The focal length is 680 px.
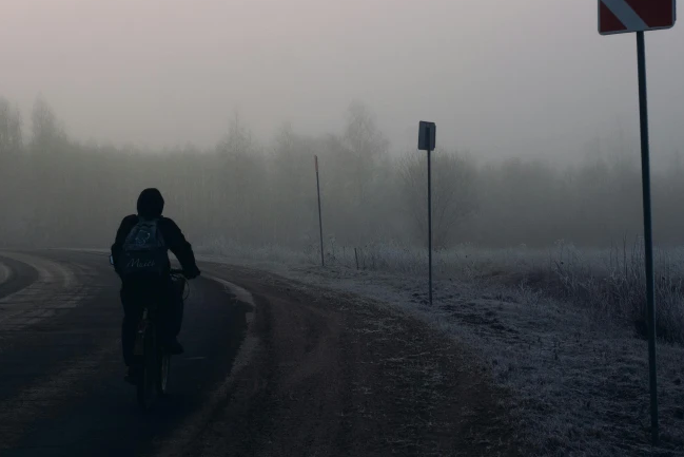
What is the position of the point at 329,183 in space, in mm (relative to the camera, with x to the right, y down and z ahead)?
(-1181, -4250, 63979)

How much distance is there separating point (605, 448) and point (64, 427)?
4.16m

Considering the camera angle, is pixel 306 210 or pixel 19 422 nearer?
pixel 19 422

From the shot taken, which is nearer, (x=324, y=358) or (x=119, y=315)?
(x=324, y=358)

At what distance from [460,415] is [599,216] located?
66252 mm

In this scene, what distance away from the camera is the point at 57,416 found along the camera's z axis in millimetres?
5869

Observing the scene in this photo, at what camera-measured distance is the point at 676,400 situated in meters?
5.96

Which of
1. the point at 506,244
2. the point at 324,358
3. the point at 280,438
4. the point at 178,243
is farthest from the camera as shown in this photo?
the point at 506,244

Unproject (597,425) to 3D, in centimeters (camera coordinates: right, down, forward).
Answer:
(197, 153, 526)

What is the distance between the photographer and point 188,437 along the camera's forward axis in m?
5.28

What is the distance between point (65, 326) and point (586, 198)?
69196 mm

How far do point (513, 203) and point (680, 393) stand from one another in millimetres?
68587

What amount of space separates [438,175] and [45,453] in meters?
42.2

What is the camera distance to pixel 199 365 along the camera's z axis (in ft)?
26.2

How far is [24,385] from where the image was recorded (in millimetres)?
6932

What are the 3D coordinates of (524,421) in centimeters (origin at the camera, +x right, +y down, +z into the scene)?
(144, 152, 536)

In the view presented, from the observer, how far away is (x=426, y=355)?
8202mm

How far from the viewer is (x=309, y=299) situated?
13940 mm

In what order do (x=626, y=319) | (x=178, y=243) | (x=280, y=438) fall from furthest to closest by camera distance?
(x=626, y=319) > (x=178, y=243) > (x=280, y=438)

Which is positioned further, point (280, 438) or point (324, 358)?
point (324, 358)

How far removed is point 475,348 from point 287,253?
21.5 m

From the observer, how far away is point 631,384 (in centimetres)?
654

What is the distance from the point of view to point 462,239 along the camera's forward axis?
59.3m
